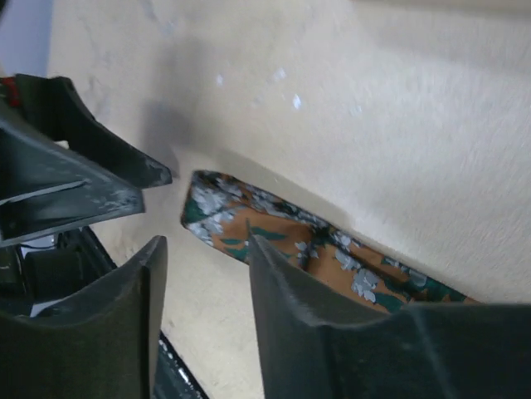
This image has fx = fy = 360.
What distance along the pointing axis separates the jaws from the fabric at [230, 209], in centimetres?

The forward offset of the fabric from the gripper's fingertips along the gripper's axis is 4.0 cm.

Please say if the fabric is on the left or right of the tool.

Aligning the TCP with the fabric requires a shift to the right.

